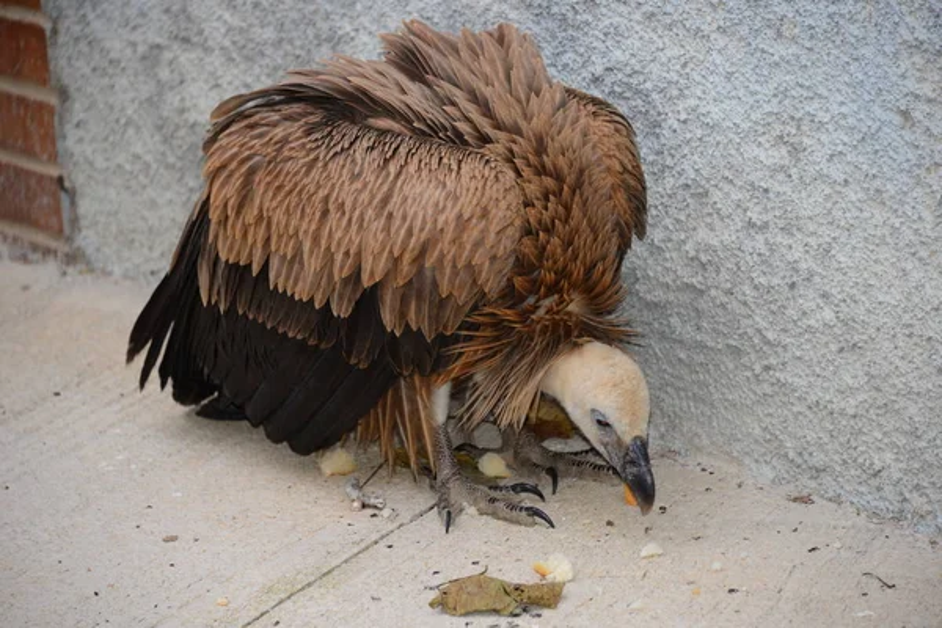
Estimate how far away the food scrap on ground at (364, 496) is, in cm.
409.0
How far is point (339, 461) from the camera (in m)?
4.281
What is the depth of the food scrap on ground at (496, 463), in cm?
430.1
